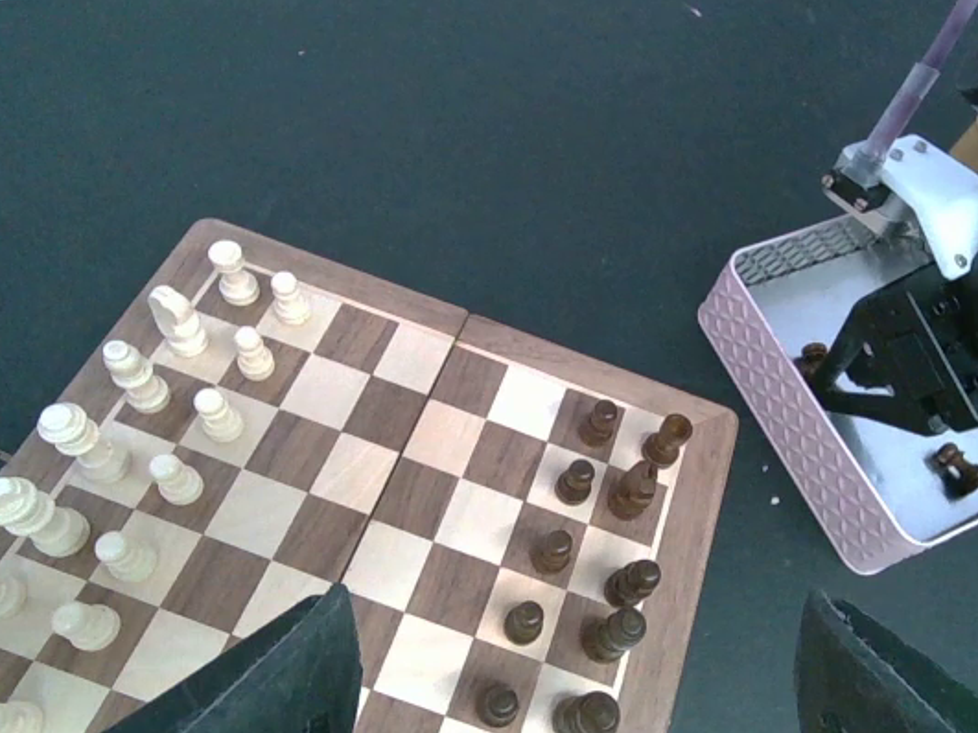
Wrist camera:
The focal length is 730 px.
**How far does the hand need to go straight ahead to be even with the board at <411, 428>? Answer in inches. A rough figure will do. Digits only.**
8

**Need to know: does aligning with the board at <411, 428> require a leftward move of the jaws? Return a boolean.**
True

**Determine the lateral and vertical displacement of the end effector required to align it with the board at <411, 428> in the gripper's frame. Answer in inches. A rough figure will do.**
3 left and 3 down

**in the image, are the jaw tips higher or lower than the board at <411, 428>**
Lower

